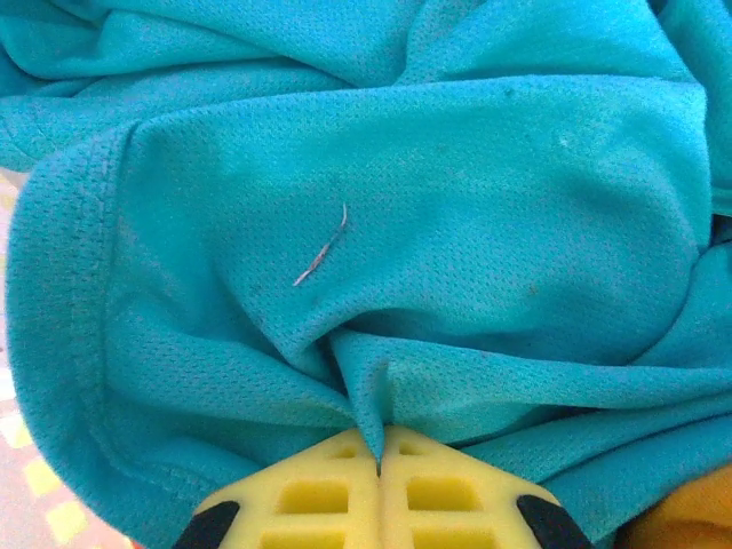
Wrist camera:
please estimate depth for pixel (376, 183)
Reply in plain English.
It's about 3.6 inches away.
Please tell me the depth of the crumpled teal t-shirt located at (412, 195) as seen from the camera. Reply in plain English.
About 3.7 inches from the camera.
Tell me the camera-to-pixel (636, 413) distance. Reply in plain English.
That's 3.5 inches.
